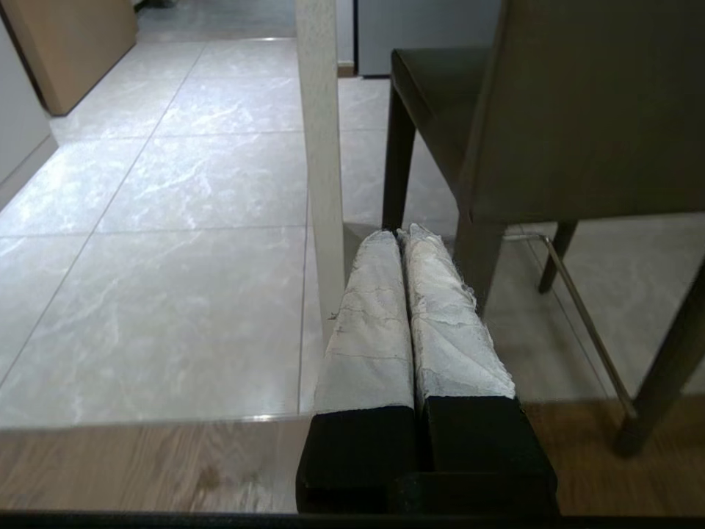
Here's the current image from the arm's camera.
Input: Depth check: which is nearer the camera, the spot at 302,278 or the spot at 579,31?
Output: When the spot at 302,278 and the spot at 579,31 are compared by distance to the camera, the closer is the spot at 579,31.
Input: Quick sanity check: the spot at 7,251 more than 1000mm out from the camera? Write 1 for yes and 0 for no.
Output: 1
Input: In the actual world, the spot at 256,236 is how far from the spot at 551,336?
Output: The spot at 256,236 and the spot at 551,336 sit about 785mm from each other.
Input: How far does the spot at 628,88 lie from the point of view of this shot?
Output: From where the picture was taken, the spot at 628,88 is about 374mm away.
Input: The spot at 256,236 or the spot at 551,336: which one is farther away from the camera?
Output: Between the spot at 256,236 and the spot at 551,336, the object deeper in the scene is the spot at 256,236.
